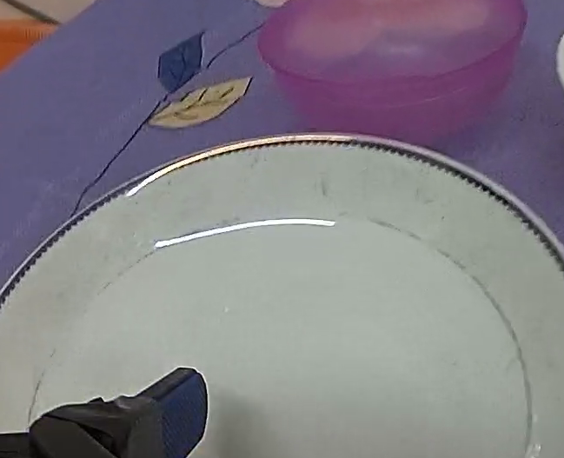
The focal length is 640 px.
* **point-to-point distance point (389, 424)–the pink plastic bowl at (396, 50) (inches):** 6.9
